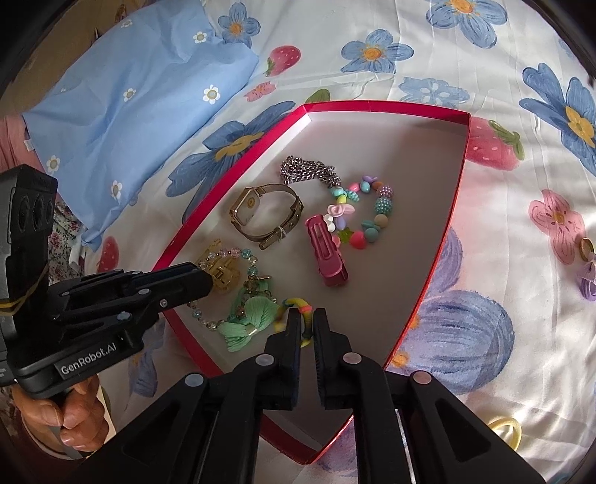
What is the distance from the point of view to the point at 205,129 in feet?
1.422

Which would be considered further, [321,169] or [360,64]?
[360,64]

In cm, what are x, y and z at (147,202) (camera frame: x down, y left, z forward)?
(-9.3, 27.5, 33.3)

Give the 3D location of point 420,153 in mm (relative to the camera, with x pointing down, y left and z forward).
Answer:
(-93, -107, 174)

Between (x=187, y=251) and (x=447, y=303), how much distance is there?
0.233 metres

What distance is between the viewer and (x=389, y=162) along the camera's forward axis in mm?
184

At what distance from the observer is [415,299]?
11.6 centimetres

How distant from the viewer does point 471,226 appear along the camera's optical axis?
132 millimetres

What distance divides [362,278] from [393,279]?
1.9 centimetres

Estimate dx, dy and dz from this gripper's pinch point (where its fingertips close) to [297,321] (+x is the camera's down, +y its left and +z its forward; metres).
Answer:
(-0.004, 0.003, -0.020)

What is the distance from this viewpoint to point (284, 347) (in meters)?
0.088

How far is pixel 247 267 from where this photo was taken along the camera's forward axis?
0.562 feet

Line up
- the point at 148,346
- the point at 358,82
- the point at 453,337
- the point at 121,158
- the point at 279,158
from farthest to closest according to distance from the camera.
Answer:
the point at 121,158 > the point at 358,82 > the point at 279,158 > the point at 148,346 > the point at 453,337

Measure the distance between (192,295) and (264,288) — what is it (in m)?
0.049

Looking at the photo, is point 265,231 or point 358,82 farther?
point 358,82

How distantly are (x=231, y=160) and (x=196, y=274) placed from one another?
0.193 meters

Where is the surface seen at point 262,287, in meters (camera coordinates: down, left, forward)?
(0.022, 0.028, 0.155)

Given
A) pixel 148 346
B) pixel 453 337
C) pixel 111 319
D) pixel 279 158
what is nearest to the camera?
pixel 111 319

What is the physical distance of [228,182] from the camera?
9.10 inches

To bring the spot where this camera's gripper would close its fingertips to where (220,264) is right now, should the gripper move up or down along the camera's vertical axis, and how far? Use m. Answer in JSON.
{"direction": "up", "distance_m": 0.030}

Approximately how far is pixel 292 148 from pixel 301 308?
0.675ft

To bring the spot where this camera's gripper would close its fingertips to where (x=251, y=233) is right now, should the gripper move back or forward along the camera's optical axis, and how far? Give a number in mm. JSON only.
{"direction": "forward", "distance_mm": 66}

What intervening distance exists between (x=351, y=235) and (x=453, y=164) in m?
0.112

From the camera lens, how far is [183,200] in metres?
0.301

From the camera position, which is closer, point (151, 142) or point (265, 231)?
point (265, 231)

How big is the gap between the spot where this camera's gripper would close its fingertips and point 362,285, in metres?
0.041

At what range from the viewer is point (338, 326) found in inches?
5.05
